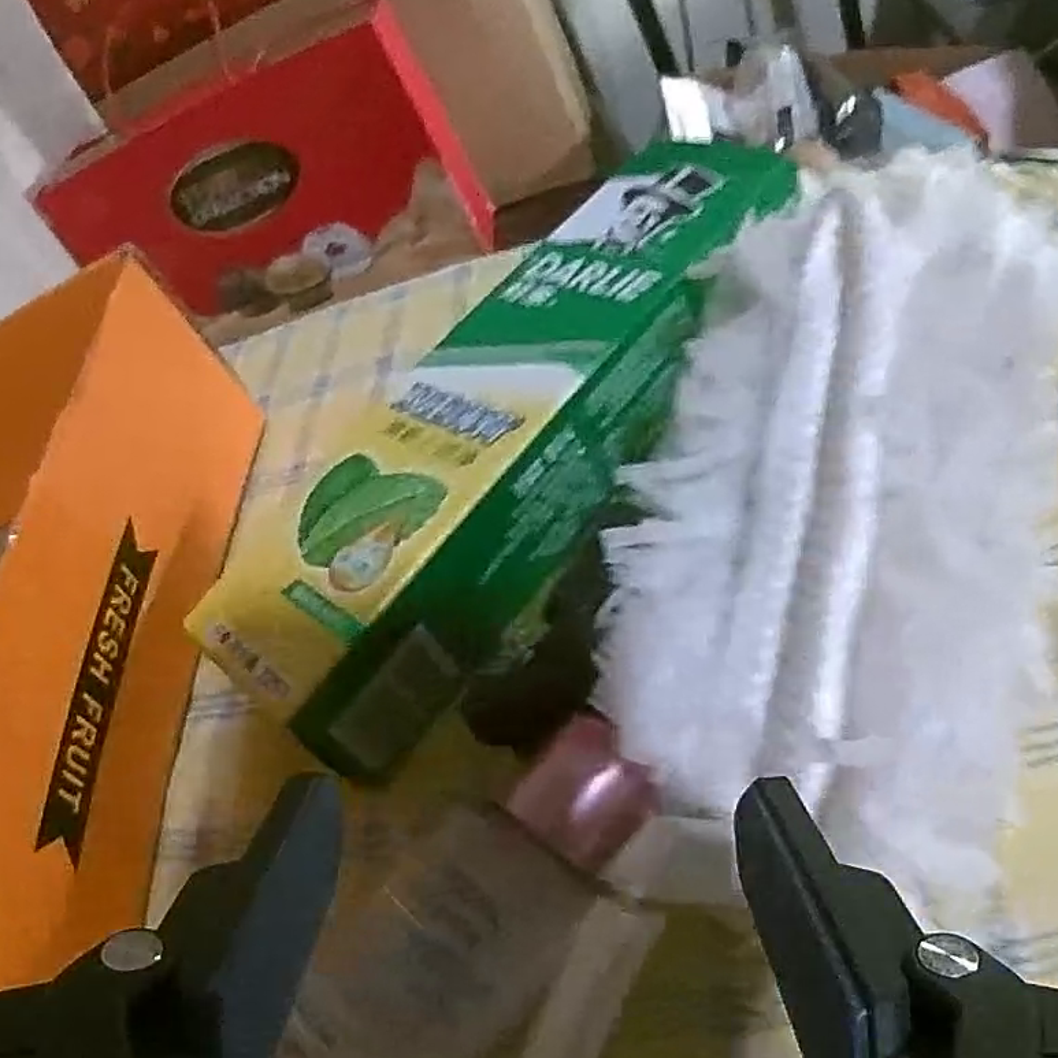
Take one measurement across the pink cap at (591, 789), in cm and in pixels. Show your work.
Actual size ≈ 2.4 cm
Endpoints: (542, 843), (621, 757)
Size in the image = sqrt((621 - 542)^2 + (843 - 757)^2) = 117 px
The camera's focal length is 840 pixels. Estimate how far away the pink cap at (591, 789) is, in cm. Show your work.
Distance = focal length * actual size / size in the image = 840 * 2.4 / 117 = 17.2 cm
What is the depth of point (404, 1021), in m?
0.146
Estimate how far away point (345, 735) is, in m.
0.198
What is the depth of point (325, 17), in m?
0.530
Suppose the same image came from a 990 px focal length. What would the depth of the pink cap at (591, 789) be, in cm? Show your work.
Distance = focal length * actual size / size in the image = 990 * 2.4 / 117 = 20.3 cm
